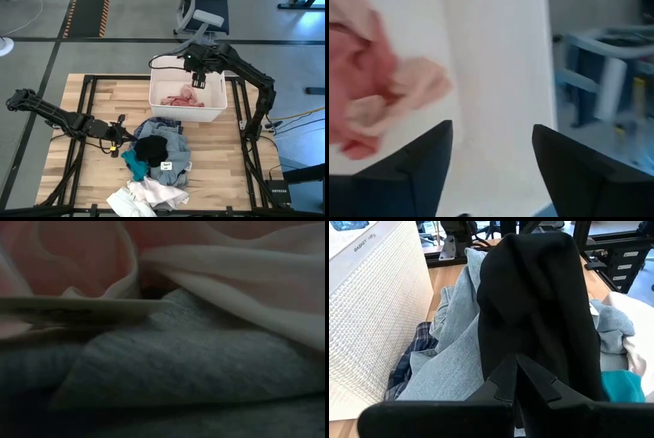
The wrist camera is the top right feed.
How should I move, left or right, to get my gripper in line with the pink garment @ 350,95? Left
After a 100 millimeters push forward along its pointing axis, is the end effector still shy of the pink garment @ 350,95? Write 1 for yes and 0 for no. 1
